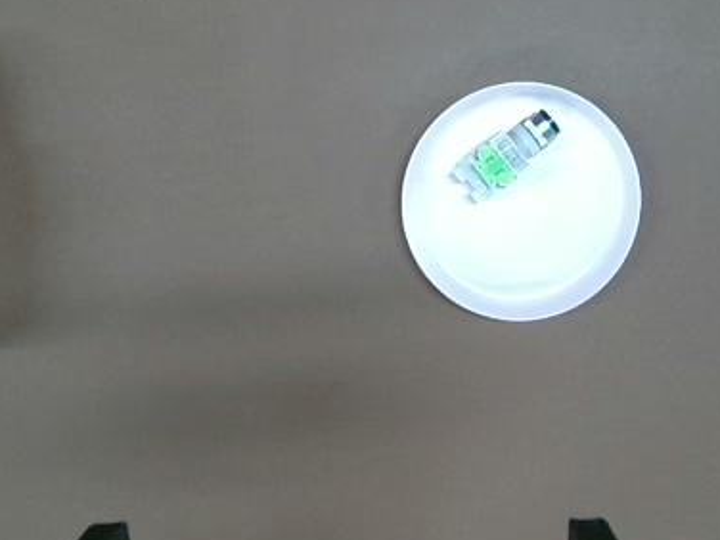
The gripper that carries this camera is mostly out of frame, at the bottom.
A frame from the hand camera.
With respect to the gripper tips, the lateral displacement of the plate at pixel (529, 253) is 11.9 centimetres to the right.
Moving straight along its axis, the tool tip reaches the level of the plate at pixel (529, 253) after 43.1 centimetres.
